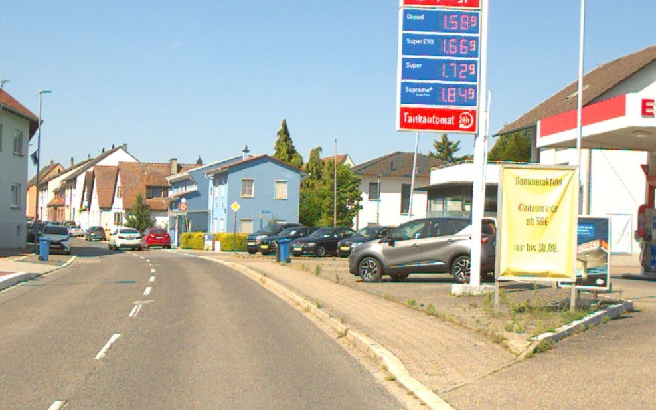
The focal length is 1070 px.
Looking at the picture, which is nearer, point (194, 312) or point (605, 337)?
point (605, 337)

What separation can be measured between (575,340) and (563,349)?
1.02 meters

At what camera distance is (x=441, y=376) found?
11.0m

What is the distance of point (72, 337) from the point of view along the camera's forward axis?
14.5m

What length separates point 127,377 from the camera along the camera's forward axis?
10.7 metres

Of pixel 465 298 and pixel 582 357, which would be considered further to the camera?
pixel 465 298

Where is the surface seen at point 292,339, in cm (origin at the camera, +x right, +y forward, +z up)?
(-49, 1458, -174)

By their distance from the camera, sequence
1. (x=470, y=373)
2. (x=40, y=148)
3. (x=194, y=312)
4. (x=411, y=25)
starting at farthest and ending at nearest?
(x=40, y=148) → (x=411, y=25) → (x=194, y=312) → (x=470, y=373)

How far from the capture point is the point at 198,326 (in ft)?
53.3

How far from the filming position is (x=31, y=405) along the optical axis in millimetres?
8918

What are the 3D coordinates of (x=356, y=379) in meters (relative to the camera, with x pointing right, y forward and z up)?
(0.29, 10.95, -1.70)

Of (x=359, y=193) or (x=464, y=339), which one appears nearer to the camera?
(x=464, y=339)

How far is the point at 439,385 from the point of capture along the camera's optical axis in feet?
33.6

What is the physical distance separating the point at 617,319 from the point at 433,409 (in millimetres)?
8998

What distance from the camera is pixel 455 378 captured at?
10.9 meters

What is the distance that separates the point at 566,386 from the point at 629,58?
152ft

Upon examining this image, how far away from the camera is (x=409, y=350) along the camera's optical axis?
1248 cm

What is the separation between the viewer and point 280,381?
10.7 meters

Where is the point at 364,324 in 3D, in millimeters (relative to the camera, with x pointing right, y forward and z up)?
(520, 15619, -1654)

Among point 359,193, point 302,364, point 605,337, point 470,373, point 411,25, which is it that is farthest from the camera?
point 359,193

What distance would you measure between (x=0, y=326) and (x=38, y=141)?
43932mm

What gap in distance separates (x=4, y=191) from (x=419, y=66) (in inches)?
1586

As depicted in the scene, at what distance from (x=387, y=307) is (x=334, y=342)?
4737 millimetres
